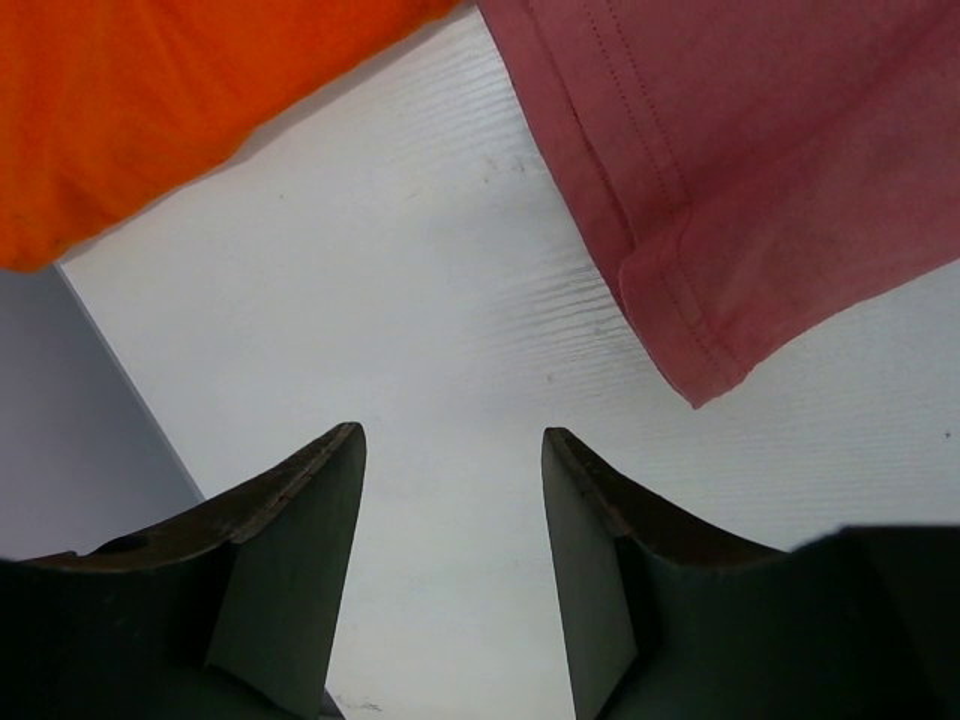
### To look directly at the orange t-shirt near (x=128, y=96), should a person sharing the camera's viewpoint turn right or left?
left

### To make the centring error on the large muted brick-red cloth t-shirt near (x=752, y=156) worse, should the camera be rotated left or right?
left

